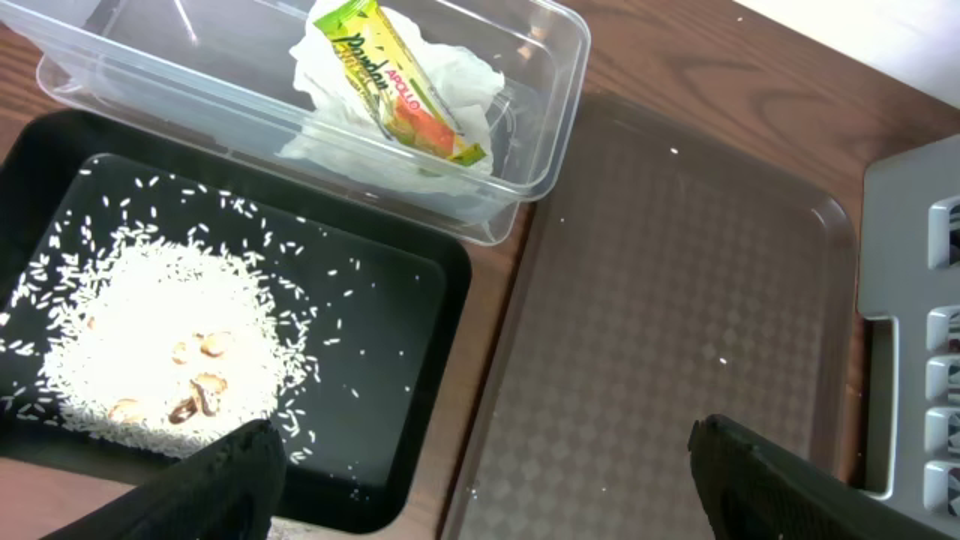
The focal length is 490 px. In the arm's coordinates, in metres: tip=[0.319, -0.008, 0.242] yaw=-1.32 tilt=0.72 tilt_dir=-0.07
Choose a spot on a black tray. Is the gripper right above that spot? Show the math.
Black tray: pixel (345, 495)
Going straight down, the gripper lands at: (383, 397)
Error right in the image ≈ -0.021 m
Error up in the image ≈ -0.061 m
Image right, in the arm's axes = (cos(yaw), sin(yaw)) = (cos(-1.32), sin(-1.32)) = (0.248, -0.969)
Image up, in the arm's axes = (-sin(yaw), cos(yaw)) = (0.969, 0.248)
Move = error right × image right + error up × image up = -0.021 × (0.248, -0.969) + (-0.061) × (0.969, 0.248) = (-0.064, 0.005) m
Goal = tip + move = (0.319, -0.008) + (-0.064, 0.005) = (0.255, -0.003) m
Length of the move = √((-0.064)² + 0.005²) = 0.064 m
Lined up (within 0.02 m)? 0.064 ≥ 0.02, so no
